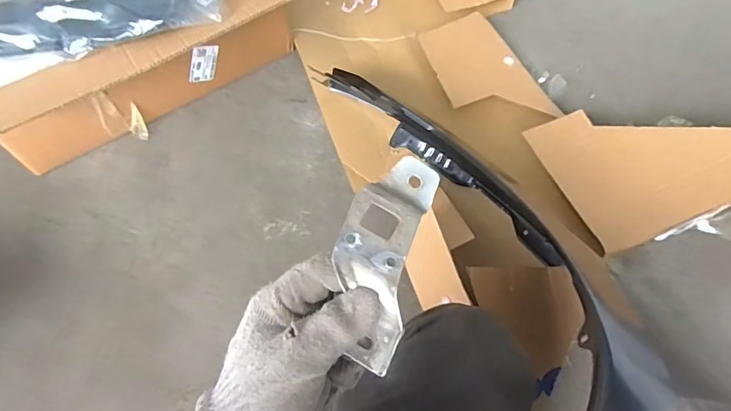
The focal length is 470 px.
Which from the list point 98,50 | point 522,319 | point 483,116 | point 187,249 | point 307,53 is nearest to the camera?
point 522,319

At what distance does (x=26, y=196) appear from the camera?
0.96 meters

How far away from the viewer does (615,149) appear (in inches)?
36.26

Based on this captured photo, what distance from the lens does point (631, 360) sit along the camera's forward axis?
0.46 metres

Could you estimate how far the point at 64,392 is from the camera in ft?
2.59

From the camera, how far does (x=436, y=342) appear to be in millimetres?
412

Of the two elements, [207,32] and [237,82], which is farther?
[237,82]

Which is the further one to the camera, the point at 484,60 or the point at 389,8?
the point at 389,8

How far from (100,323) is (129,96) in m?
0.46

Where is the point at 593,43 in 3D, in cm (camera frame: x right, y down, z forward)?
(53.0, -37.6, 110.4)

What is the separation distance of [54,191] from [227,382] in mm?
903

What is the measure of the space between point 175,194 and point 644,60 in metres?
1.06

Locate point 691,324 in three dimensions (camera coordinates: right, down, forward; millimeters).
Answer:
(567, 208, 829)

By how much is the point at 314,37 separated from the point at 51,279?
0.76 metres

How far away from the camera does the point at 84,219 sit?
93.3 cm

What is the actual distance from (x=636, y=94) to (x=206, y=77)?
36.51 inches

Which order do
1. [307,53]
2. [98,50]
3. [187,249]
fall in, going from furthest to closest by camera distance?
[307,53] > [187,249] > [98,50]

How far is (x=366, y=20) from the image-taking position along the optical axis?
3.808ft

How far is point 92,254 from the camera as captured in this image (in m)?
0.90

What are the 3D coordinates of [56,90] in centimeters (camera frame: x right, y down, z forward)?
(-51.8, -19.2, 78.1)

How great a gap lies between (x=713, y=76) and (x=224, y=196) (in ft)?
3.51

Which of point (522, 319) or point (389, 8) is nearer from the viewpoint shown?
point (522, 319)

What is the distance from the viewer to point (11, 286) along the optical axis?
0.89 meters
